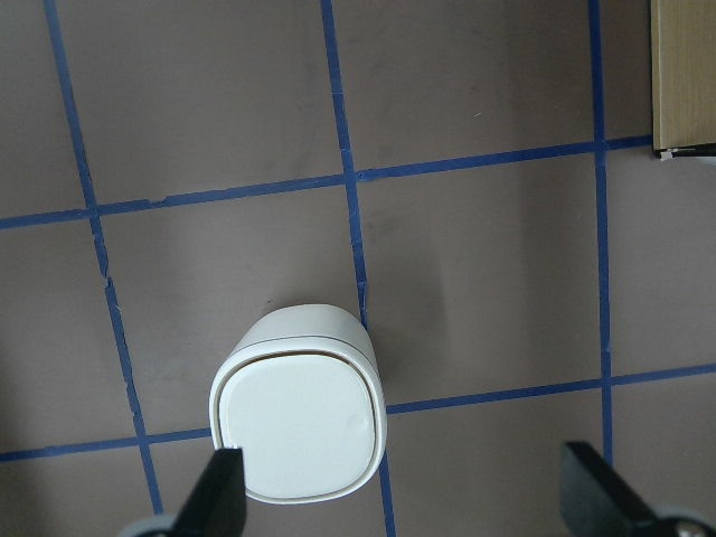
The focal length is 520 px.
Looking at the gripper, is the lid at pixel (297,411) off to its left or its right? Left
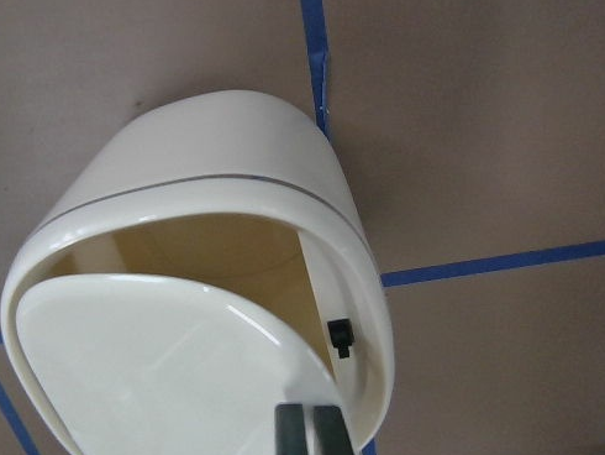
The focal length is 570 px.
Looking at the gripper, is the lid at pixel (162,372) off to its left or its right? Left
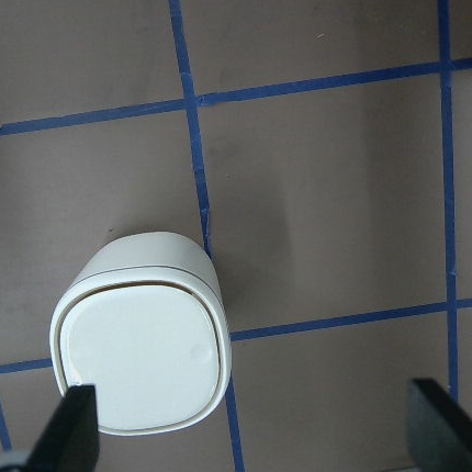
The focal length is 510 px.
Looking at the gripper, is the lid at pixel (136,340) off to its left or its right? Left
